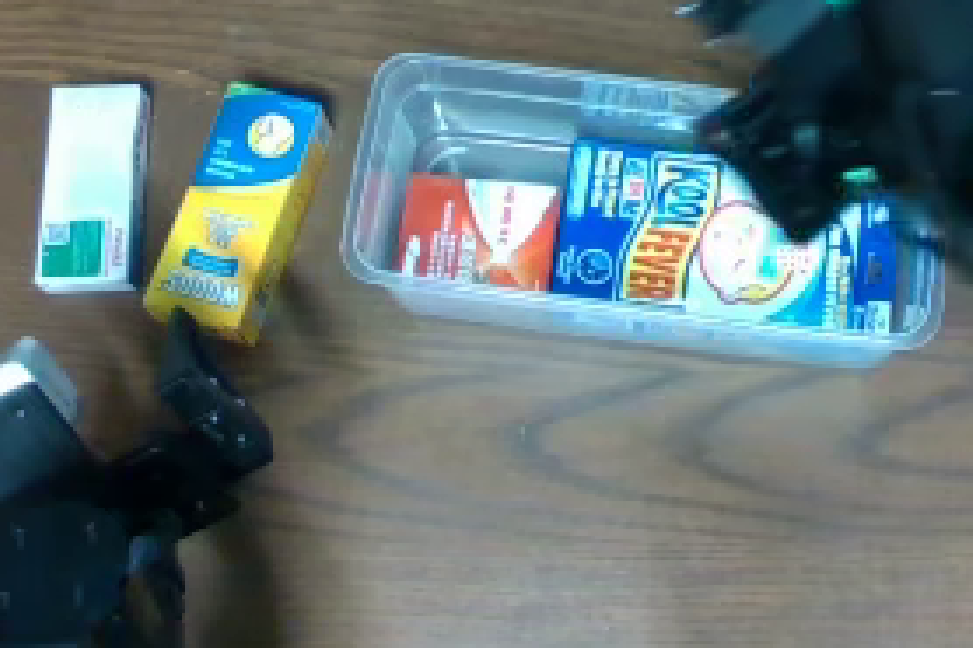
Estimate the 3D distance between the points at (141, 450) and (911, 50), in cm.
36.9
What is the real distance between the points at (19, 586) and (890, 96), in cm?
38.9
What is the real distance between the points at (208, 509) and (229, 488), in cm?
1.6
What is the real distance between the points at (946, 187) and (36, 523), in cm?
36.5
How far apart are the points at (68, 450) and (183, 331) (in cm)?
7.6
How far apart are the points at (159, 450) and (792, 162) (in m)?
0.303
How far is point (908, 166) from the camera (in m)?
0.647
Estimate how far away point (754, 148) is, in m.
0.694
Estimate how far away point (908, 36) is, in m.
0.606
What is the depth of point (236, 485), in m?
0.736
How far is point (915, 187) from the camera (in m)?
0.651
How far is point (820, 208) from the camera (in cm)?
71.5
